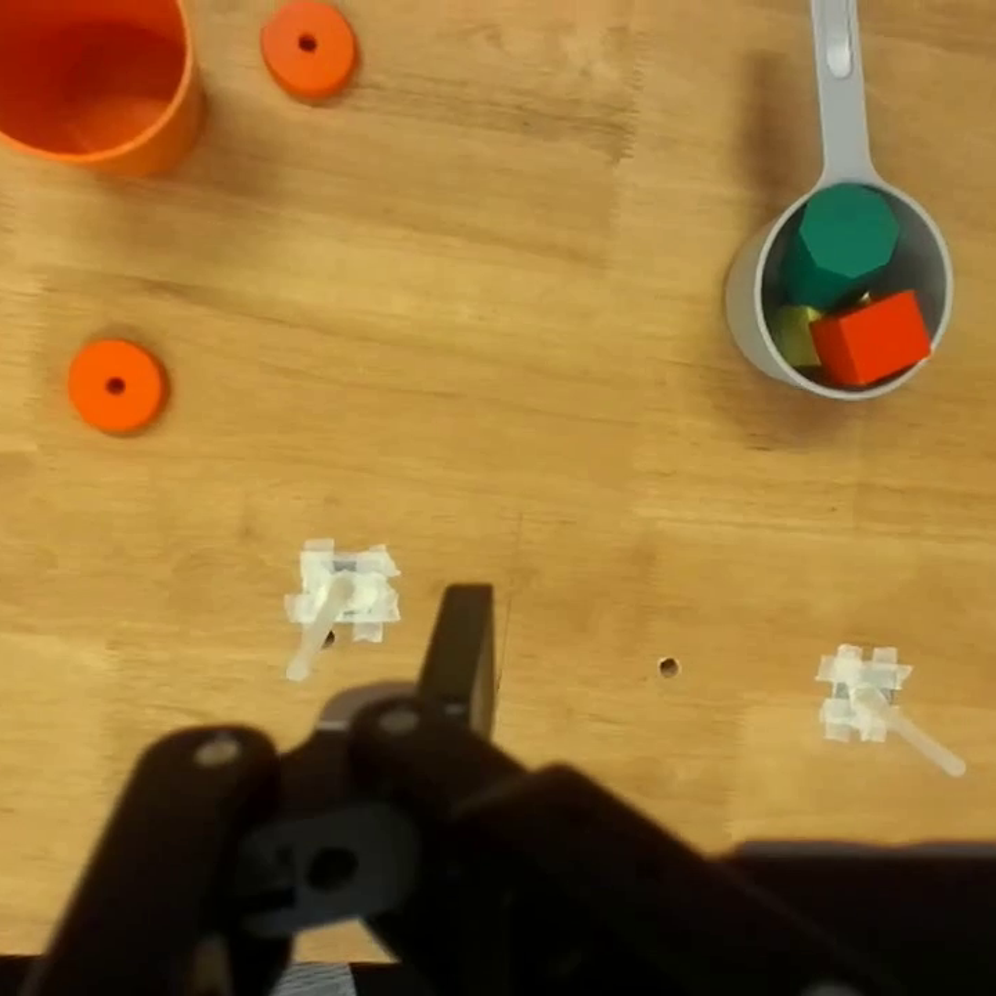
From the image, the width of the orange-red block at pixel (873,340) is estimated at 1.2 inches.
The real width of the green block at pixel (848,230) is roughly 1.5 inches.
The physical length of the orange-red block at pixel (873,340) comes to roughly 1.7 inches.
